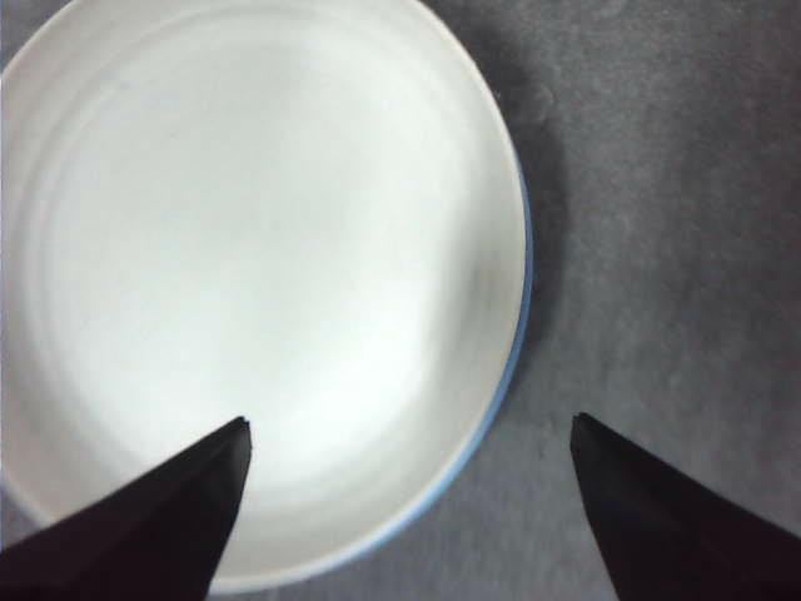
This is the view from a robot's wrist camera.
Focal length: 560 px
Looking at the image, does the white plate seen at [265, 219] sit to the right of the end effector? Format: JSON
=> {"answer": false}
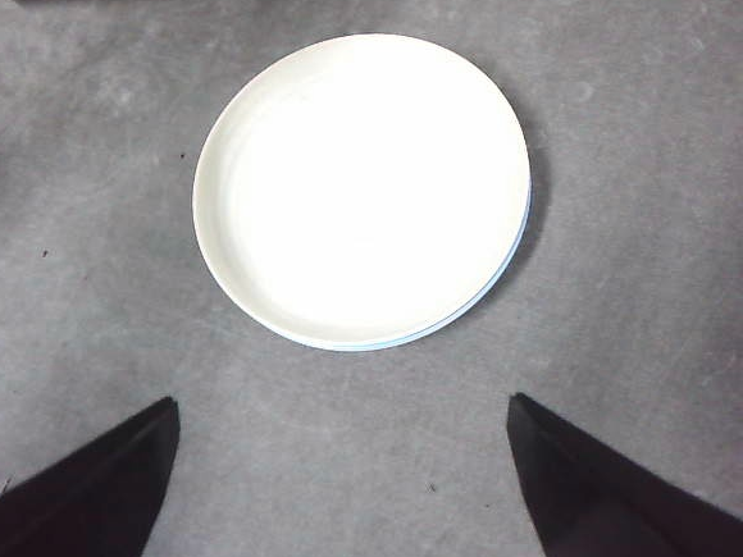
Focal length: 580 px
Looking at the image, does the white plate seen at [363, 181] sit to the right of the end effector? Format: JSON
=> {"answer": true}
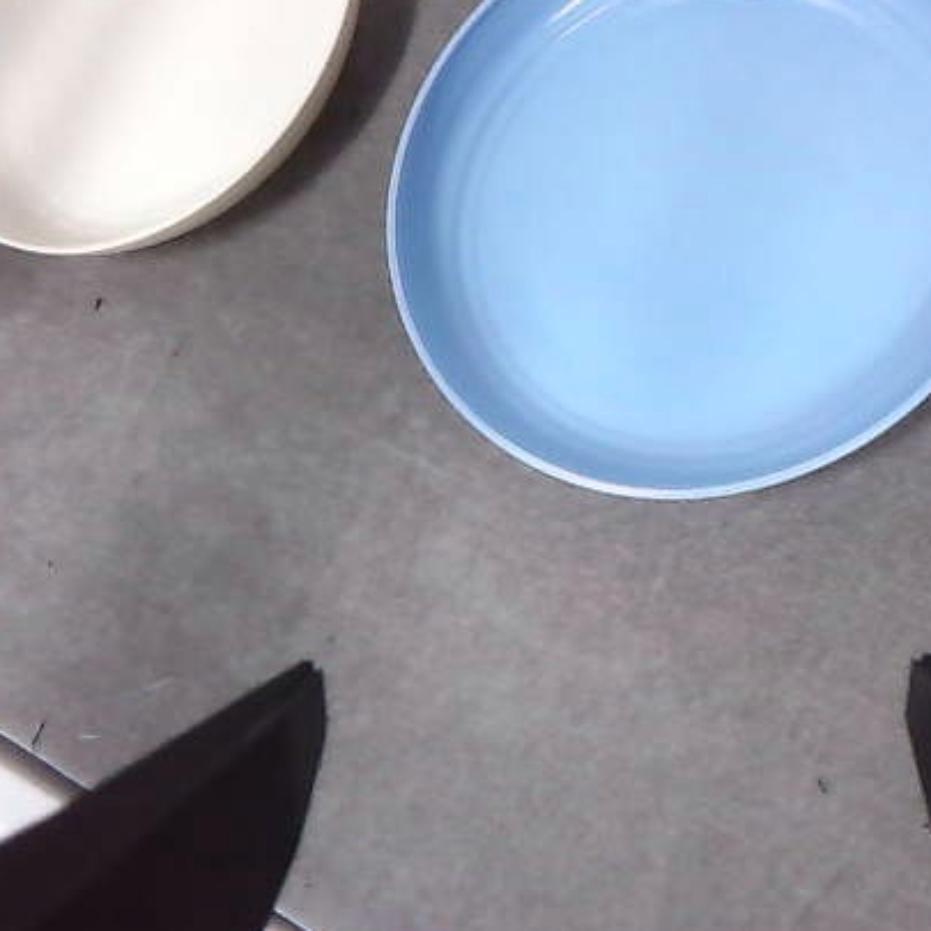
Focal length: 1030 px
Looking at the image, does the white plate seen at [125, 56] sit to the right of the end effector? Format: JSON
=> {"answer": false}
